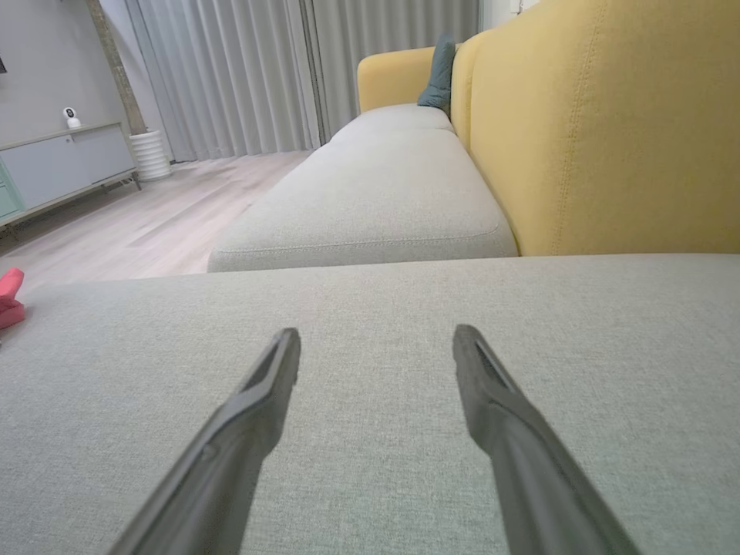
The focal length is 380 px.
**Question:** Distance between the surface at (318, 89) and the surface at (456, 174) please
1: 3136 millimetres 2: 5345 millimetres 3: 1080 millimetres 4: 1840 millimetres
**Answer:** 1

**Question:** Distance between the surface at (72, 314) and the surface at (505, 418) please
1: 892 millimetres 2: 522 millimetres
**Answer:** 2

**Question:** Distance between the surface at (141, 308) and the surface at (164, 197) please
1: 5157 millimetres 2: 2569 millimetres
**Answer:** 2

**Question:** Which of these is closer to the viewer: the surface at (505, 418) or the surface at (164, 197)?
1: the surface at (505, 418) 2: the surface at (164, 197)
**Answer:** 1

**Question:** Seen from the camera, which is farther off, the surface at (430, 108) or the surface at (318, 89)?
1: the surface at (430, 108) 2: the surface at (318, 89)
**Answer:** 2

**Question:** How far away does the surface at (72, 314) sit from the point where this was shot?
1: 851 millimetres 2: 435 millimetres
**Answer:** 2

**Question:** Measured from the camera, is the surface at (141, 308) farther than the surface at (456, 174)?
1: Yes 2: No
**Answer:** 2

